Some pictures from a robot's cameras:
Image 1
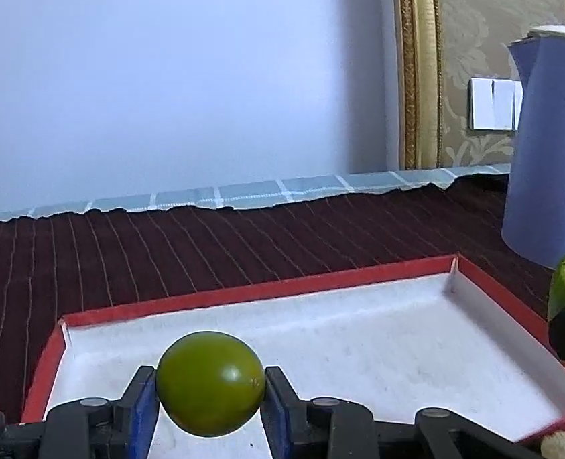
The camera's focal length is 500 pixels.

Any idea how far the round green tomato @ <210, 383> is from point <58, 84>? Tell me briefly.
Looks like 90.4 cm.
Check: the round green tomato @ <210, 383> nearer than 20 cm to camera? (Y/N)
Y
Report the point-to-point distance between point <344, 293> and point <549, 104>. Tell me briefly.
It's about 27.4 cm.
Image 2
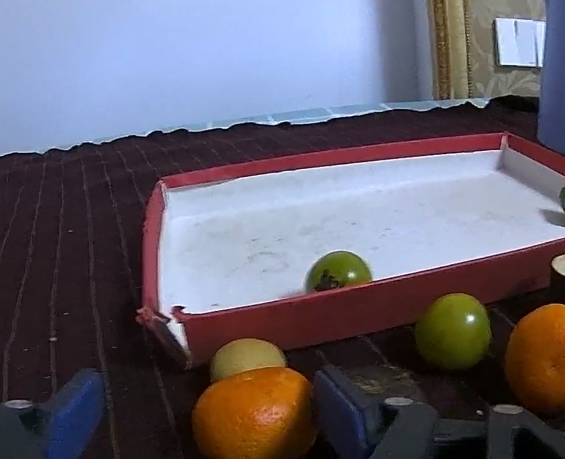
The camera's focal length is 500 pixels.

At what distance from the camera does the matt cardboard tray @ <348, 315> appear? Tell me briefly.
About 22.1 cm.
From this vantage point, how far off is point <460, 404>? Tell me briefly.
Around 18.6 cm.
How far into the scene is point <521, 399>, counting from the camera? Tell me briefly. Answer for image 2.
The depth is 17.6 cm.
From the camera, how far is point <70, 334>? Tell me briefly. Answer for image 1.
I'd say 32.2 cm.
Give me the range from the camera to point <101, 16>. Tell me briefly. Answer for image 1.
Around 82.8 cm.
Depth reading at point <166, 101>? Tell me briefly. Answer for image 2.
Roughly 97.3 cm.
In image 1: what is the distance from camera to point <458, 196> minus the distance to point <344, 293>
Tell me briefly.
24.8 cm behind.
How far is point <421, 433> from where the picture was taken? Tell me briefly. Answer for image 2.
Close to 8.9 cm.
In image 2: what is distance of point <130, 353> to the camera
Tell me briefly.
23.0 cm from the camera.
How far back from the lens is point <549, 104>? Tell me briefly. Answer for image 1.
42.2 cm from the camera.
